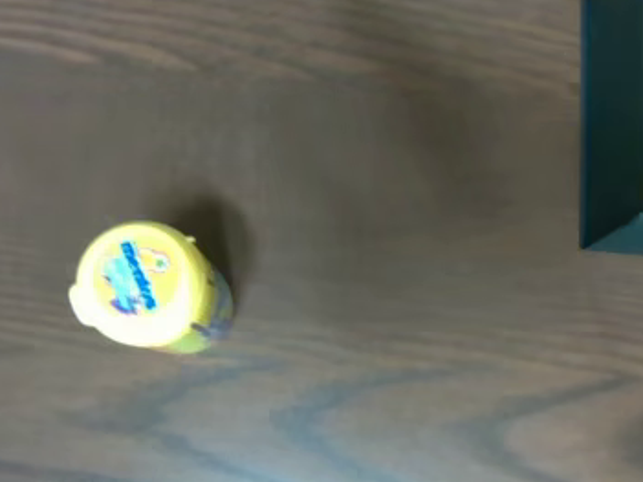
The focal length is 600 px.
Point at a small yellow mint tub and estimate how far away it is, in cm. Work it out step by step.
Location: (149, 292)
Opposite edges: (136, 345), (177, 231)
Size in pixels = sqrt((177 - 136)^2 + (345 - 231)^2) = 121 px
Physical size: about 5.4 cm
Depth = focal length * physical size / size in pixels = 600 * 5.4 / 121 = 26.8 cm
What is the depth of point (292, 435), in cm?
34.7
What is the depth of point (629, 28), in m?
0.331
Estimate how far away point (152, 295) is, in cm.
26.0
